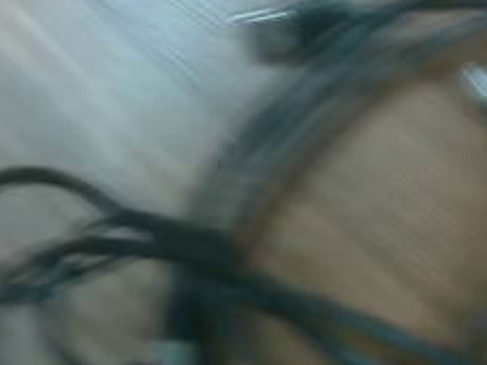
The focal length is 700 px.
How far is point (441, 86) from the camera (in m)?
0.19
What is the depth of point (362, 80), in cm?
19.4
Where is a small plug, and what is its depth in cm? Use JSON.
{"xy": [291, 28], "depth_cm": 20.2}
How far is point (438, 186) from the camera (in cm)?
18.3
